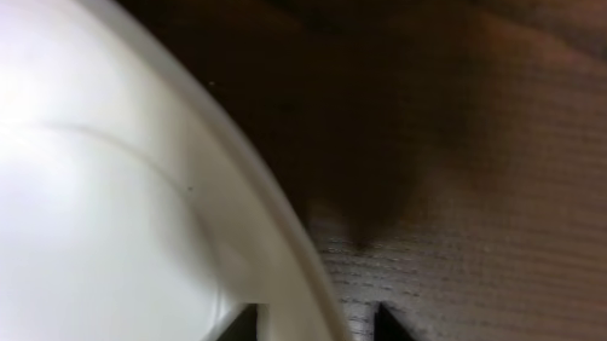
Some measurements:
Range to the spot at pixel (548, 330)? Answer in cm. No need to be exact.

~12 centimetres

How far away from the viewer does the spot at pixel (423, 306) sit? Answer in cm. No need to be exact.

~12 centimetres

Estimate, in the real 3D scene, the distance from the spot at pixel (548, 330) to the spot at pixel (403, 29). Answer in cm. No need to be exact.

~10 centimetres

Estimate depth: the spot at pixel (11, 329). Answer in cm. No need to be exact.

~11 centimetres

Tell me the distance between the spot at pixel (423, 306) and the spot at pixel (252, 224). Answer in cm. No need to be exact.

~6 centimetres

